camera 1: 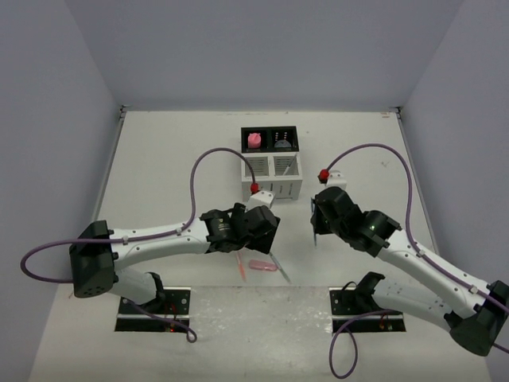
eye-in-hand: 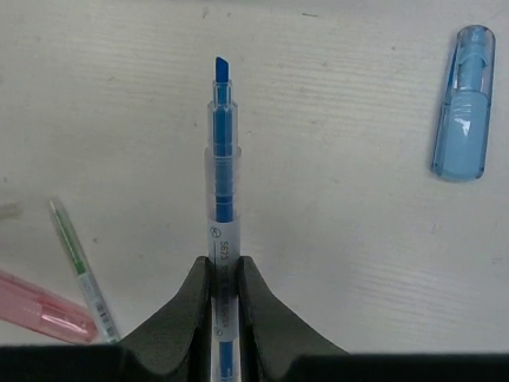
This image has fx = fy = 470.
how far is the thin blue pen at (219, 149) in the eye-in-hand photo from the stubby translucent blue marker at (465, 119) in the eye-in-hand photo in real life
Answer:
They're about 19.1 centimetres apart.
